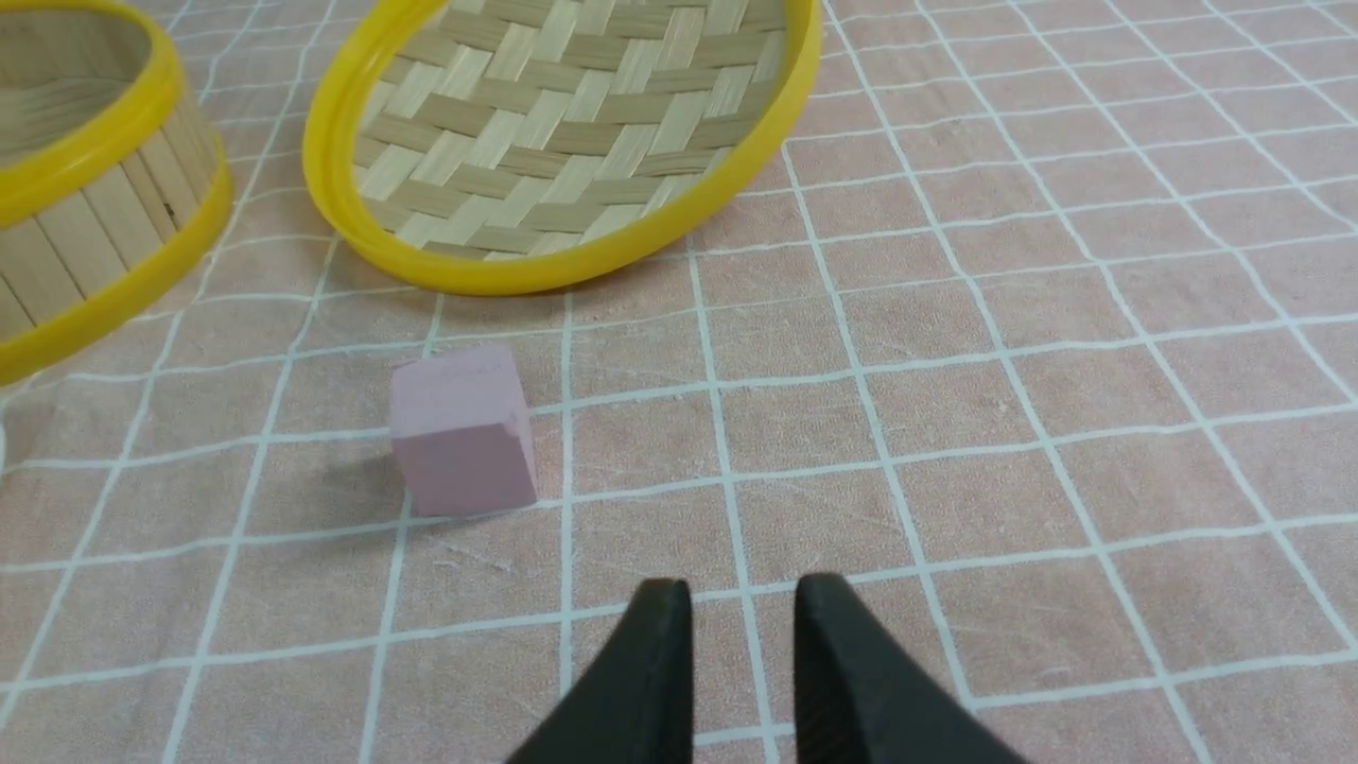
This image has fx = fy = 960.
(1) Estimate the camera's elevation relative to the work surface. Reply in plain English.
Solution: It's 21 centimetres up.
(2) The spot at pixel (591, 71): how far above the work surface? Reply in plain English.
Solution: Its height is 3 centimetres.
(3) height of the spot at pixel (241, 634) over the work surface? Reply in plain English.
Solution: Its height is 0 centimetres.
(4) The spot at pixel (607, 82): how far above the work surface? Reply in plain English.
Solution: Its height is 3 centimetres.
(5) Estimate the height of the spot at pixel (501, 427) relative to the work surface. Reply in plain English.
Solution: Its height is 3 centimetres.
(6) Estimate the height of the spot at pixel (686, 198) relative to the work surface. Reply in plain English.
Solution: Its height is 3 centimetres.
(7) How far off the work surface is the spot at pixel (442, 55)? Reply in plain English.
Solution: Its height is 3 centimetres.
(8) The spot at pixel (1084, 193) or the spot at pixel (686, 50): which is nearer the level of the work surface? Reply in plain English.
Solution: It's the spot at pixel (1084, 193).
